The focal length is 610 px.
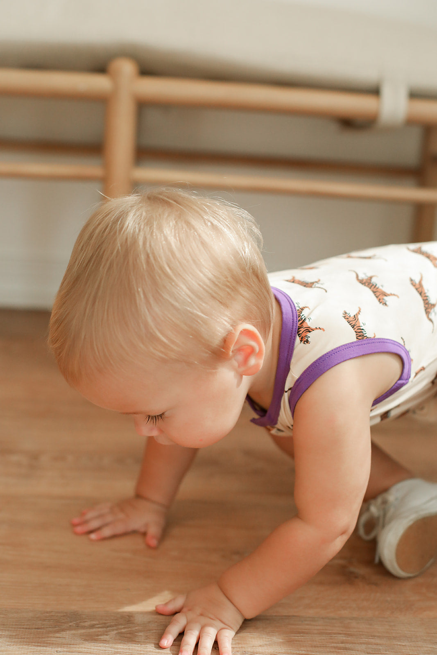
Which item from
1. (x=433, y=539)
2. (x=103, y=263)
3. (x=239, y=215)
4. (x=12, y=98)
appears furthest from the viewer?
(x=12, y=98)

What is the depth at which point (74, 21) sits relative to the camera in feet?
3.24

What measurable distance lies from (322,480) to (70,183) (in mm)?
1138

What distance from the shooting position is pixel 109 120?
1007mm

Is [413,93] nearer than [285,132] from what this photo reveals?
Yes

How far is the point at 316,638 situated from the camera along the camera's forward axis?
51 cm

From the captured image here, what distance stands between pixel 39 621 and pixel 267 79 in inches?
35.1

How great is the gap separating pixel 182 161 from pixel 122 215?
40.1 inches

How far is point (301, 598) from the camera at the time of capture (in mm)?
557

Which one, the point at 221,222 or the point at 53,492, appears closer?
the point at 221,222

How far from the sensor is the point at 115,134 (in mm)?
1006

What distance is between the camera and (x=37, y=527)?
2.08 ft

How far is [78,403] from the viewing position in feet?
3.12

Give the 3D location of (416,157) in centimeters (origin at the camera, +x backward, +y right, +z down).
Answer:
(-150, 49, -42)

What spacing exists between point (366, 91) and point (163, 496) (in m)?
0.79

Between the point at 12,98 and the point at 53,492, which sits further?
the point at 12,98

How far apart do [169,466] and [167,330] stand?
0.87 feet

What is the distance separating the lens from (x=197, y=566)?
0.59 m

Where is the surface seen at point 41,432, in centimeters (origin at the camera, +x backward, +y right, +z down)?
(-84, -24, 15)

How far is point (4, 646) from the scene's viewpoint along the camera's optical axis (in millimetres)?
472

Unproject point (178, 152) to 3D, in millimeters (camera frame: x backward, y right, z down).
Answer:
(-1416, -93, -411)

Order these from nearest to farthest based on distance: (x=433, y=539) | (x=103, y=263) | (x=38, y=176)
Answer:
(x=103, y=263) < (x=433, y=539) < (x=38, y=176)

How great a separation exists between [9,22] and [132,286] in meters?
0.77
